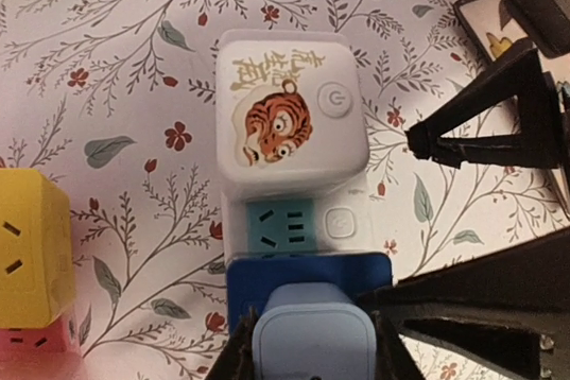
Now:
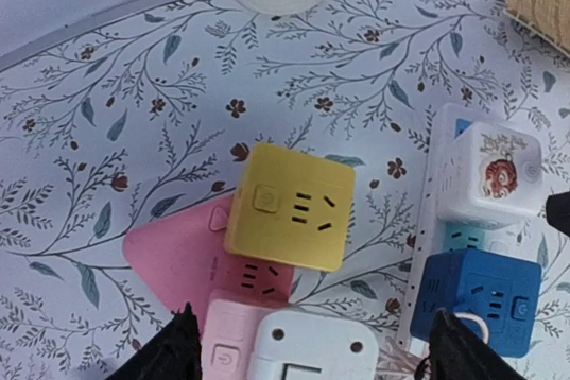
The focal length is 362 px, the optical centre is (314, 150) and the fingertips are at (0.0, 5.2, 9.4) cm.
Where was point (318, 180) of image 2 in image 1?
out of view
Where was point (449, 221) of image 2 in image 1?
[245, 200]
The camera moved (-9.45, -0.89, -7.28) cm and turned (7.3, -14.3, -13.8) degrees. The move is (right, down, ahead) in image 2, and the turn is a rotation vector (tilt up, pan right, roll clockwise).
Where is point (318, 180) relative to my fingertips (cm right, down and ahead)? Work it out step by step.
Same point in image 1: out of view, so can't triangulate
Estimated depth ≈ 19.2 cm
Right of the camera = (x - centre x) * depth / focal length = (318 - 314) * 19.2 / 362 = 0.2 cm
Down from the camera = (y - centre y) * depth / focal length = (180 - 150) * 19.2 / 362 = 1.6 cm
Offset = (right, down, depth) - fingertips = (0.2, 1.6, 19.2) - (0.0, 5.2, 9.4) = (0.2, -3.6, 9.8) cm
Between the fingers? no
